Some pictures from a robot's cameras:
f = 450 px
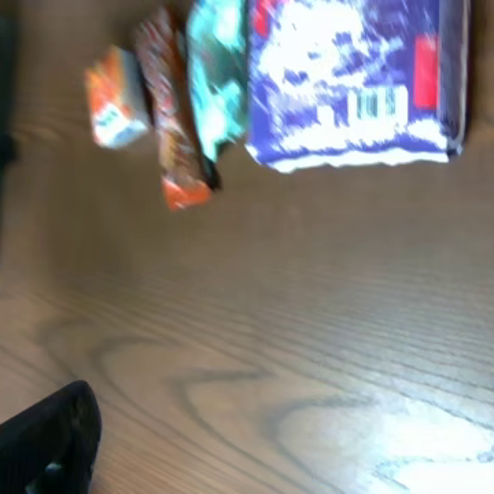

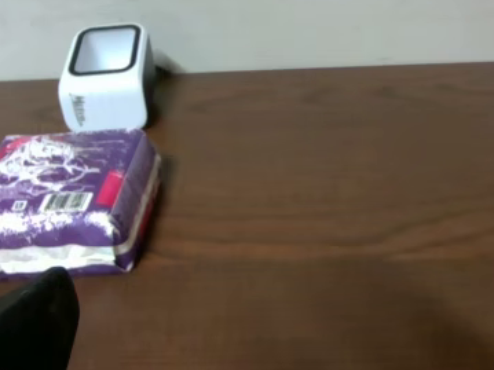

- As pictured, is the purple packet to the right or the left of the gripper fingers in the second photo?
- Left.
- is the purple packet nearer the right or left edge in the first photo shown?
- Right.
